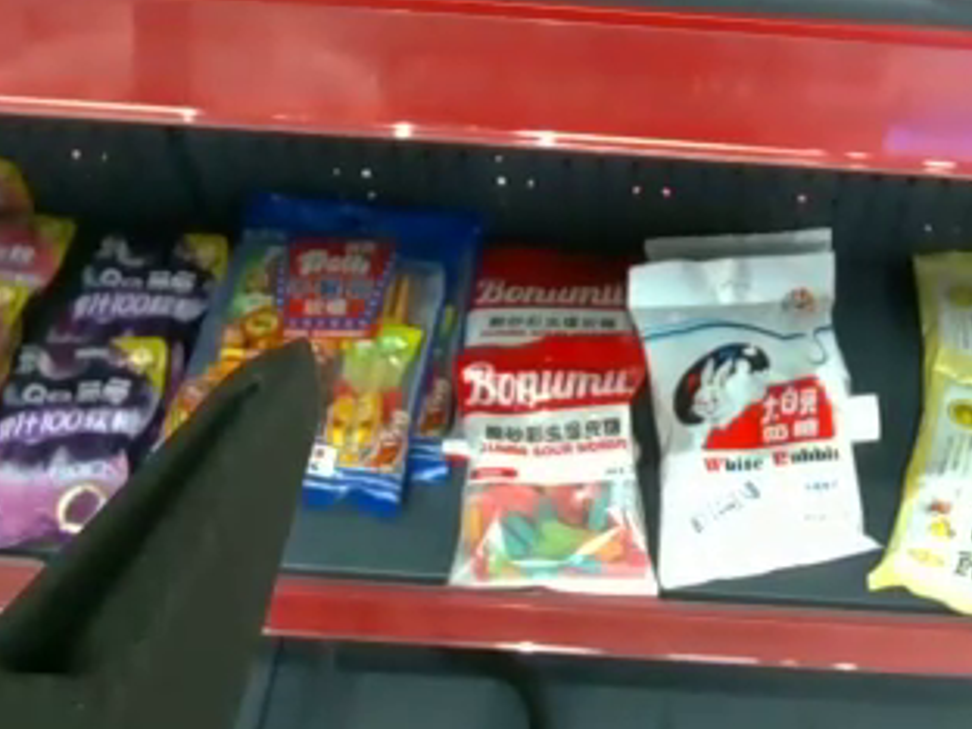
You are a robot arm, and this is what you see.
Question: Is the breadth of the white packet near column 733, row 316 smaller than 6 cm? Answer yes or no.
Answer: No

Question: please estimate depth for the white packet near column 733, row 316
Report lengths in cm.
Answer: Roughly 68.4 cm

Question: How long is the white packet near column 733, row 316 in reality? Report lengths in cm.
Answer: Roughly 21.1 cm

